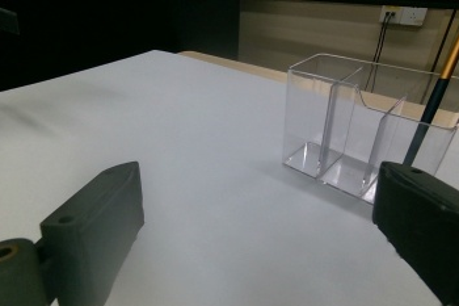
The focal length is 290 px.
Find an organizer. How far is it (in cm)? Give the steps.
Location: (356, 100)
Edge pixels: (286, 117), (447, 146)
Span in pixels = √((447 - 286)² + (146 - 117)²) = 164 px
True span ≈ 12.3 cm
Distance from the camera = focal length × true span / span in pixels = 290 × 12.3 / 164 = 21.8 cm
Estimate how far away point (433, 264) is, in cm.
7.4
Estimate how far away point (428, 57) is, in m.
1.258
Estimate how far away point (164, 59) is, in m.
0.617
